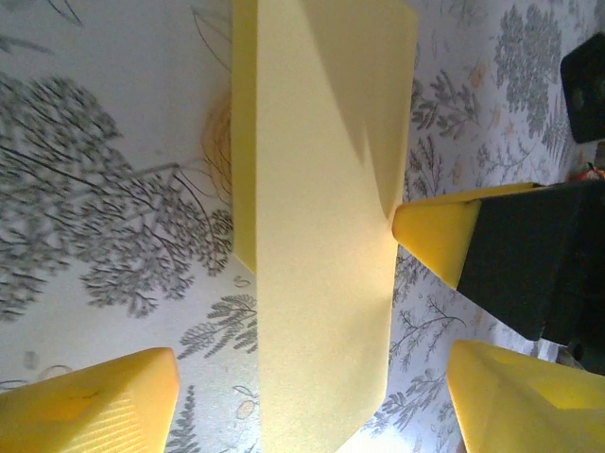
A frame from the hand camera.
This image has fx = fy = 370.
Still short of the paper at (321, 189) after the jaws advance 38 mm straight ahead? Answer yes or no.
Yes.

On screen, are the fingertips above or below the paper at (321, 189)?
Below.

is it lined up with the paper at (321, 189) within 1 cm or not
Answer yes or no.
No.

